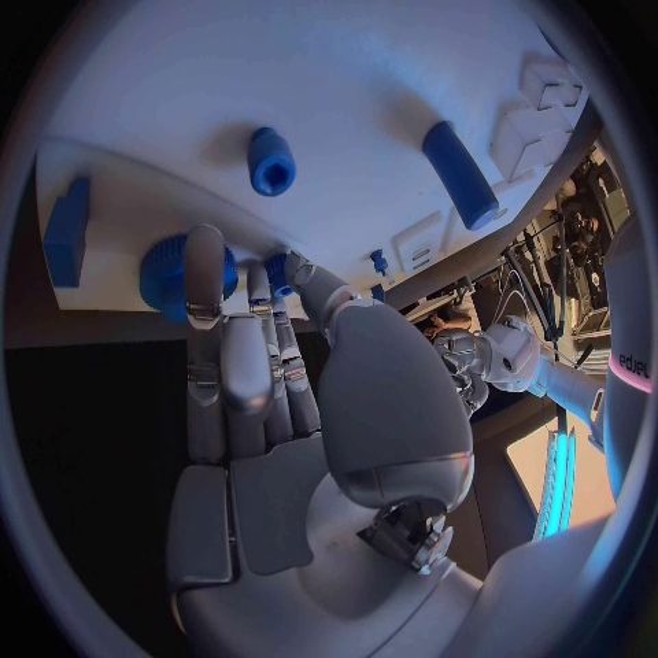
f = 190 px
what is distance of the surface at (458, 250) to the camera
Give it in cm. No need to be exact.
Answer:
24 cm
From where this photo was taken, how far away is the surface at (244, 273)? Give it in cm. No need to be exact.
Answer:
12 cm
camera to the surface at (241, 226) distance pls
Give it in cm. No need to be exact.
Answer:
9 cm
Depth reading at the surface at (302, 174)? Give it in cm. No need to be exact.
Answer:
7 cm
